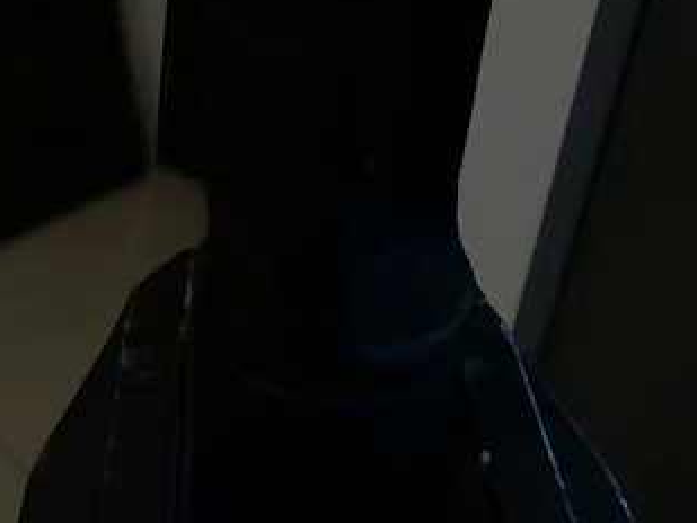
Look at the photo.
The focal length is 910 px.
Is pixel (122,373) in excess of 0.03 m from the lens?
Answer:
Yes
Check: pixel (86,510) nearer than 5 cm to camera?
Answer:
No
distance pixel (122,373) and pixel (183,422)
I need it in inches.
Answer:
My estimate is 0.3 in.
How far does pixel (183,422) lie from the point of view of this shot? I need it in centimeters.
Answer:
It's roughly 7.2 cm from the lens.
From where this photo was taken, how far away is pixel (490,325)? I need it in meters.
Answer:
Close to 0.079 m.
